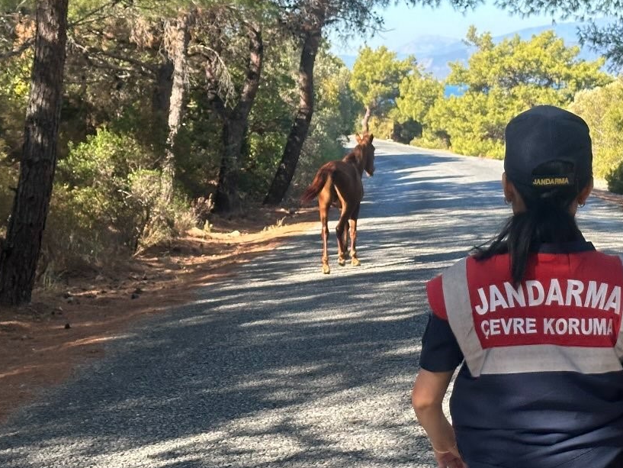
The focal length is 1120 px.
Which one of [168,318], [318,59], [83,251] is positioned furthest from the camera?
[318,59]

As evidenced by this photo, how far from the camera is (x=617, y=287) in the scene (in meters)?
2.50

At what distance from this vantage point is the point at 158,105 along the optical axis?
25.4 m

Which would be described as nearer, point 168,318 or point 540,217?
point 540,217

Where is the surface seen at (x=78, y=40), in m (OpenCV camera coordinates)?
(-4.27, -3.54, 20.70)

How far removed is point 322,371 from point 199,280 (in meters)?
6.95

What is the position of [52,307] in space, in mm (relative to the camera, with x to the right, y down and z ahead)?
(-3041, 860, 13309)

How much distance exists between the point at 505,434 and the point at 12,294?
11073mm

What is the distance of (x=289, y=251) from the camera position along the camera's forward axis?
19.1 metres

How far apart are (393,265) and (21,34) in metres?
7.17

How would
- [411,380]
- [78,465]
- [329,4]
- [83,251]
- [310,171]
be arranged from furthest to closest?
[310,171] > [329,4] > [83,251] > [411,380] > [78,465]

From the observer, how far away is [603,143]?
5606 cm

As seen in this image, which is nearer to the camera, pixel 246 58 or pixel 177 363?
pixel 177 363

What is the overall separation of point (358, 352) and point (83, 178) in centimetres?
1263

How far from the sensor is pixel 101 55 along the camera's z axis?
2130 centimetres

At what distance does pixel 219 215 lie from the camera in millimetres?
26754

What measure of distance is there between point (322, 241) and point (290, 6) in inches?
352

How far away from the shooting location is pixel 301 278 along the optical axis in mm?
15119

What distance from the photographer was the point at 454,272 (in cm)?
261

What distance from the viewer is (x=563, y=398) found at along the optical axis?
2.51 metres

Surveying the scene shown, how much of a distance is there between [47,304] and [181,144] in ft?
39.2

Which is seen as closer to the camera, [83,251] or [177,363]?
[177,363]

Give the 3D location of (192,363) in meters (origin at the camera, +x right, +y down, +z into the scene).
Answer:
(-1.03, 1.12, 9.76)
